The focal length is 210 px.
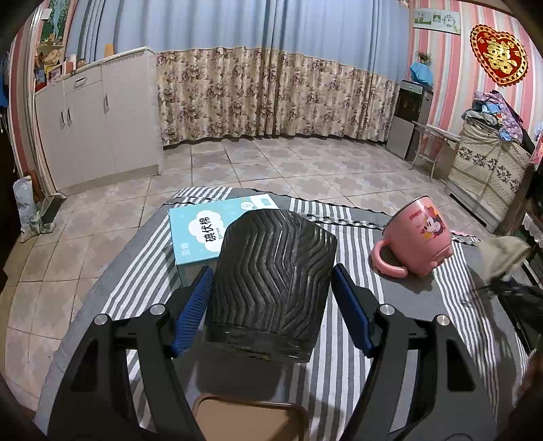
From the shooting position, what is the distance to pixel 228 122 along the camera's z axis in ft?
6.15

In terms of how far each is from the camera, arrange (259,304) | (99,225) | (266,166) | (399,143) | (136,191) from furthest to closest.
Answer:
(399,143) → (266,166) → (136,191) → (99,225) → (259,304)

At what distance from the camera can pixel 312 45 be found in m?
1.57

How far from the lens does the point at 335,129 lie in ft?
7.50

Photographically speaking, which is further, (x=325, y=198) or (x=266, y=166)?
(x=266, y=166)

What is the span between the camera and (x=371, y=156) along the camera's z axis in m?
2.02

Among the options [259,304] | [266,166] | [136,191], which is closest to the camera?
[259,304]

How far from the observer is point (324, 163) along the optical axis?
1698 millimetres

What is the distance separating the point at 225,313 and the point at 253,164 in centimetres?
153.0

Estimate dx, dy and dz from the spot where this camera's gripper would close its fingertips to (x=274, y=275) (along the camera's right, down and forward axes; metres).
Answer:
(0.001, -0.008, -0.040)

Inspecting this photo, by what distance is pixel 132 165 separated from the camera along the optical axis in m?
1.22

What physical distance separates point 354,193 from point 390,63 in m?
2.06

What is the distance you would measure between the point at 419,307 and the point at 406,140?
2636 mm

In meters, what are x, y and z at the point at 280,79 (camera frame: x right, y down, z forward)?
(0.093, -1.334, 1.737)

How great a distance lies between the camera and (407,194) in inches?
55.88

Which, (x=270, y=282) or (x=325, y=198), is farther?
(x=325, y=198)

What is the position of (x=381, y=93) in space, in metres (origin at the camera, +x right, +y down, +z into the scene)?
(1.384, -1.537, 2.038)

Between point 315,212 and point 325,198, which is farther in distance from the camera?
point 325,198

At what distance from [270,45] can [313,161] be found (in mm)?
1206

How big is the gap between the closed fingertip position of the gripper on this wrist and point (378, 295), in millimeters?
126

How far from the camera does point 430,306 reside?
16.3 cm

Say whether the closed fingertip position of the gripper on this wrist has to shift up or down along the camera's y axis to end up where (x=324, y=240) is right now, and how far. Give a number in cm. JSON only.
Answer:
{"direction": "up", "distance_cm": 2.2}

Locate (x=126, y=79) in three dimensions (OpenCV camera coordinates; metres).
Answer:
(-0.889, -0.839, 0.844)

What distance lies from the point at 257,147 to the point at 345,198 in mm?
997

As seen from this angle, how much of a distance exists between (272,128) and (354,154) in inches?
35.34

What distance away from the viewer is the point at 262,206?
0.21 metres

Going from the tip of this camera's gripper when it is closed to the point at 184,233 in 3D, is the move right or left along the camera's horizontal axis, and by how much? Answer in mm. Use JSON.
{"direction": "left", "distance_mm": 71}
